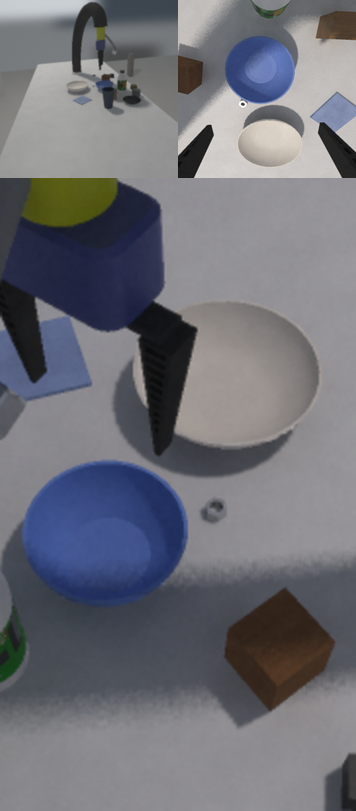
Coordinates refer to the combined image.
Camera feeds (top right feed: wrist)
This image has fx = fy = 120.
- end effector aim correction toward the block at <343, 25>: 11 centimetres right, 9 centimetres up
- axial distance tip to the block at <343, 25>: 10 centimetres
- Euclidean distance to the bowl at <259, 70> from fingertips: 15 centimetres
